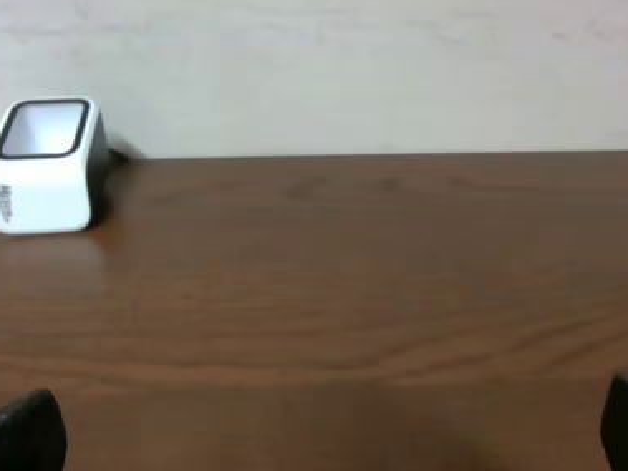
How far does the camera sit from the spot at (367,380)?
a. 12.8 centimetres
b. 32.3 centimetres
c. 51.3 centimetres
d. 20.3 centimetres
b
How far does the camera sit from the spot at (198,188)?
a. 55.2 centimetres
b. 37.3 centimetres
a
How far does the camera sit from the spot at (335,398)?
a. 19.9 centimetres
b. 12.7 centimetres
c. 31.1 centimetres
c
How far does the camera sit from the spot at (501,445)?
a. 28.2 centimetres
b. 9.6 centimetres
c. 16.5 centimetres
a
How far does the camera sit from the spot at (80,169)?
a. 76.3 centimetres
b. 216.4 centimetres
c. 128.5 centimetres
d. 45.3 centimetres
d
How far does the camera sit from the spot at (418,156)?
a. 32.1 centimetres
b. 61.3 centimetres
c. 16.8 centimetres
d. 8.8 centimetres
b
